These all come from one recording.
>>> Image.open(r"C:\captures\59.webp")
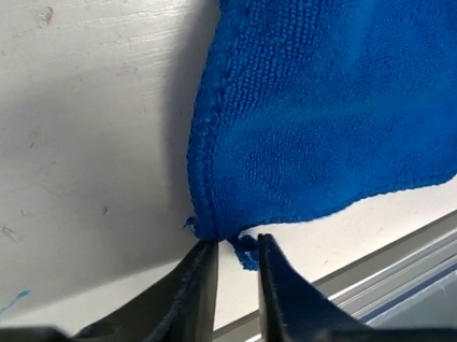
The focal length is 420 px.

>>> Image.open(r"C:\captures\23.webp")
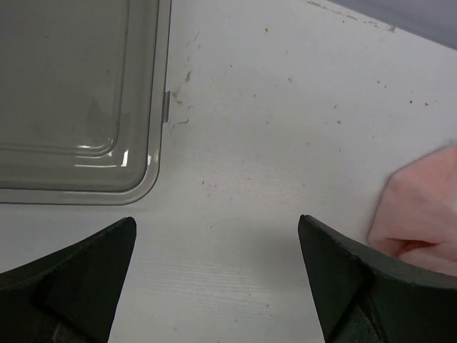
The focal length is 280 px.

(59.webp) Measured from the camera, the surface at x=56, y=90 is 9.1 cm away.
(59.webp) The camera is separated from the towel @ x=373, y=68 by 11.7 cm.
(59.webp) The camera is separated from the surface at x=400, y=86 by 12.6 cm.
